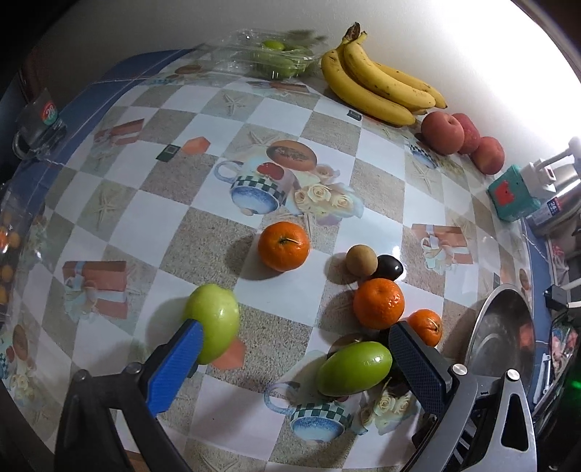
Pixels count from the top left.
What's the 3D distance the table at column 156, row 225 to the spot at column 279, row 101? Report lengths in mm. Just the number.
217

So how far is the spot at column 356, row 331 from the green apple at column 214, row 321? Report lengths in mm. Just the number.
111

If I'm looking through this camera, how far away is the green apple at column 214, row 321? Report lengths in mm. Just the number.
123

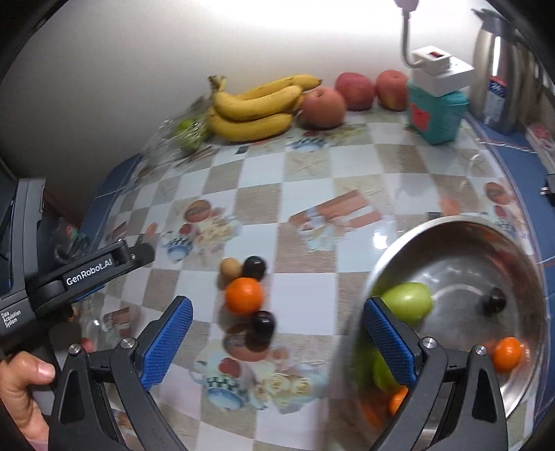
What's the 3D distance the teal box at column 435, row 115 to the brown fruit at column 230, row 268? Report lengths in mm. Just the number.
331

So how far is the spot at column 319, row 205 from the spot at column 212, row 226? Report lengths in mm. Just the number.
143

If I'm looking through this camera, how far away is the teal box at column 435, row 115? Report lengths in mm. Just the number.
189

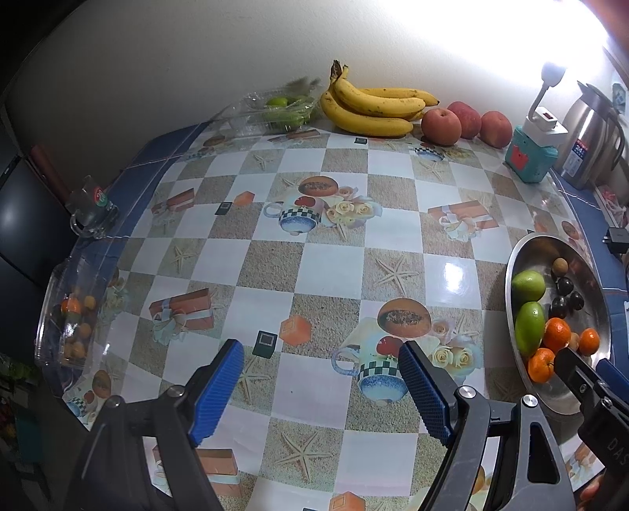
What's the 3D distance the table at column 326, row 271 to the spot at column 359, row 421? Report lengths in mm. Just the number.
151

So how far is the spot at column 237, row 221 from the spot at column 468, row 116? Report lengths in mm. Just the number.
448

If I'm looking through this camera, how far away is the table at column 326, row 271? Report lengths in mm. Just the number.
251

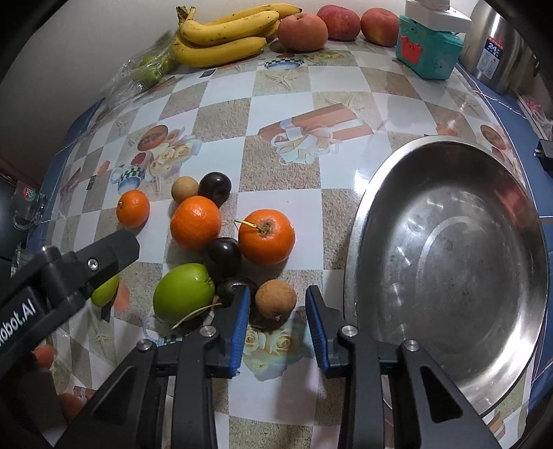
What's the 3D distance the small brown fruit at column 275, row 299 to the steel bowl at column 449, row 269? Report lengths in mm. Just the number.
136

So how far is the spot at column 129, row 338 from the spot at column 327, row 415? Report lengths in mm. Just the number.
187

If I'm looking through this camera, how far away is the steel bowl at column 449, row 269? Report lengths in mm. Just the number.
122

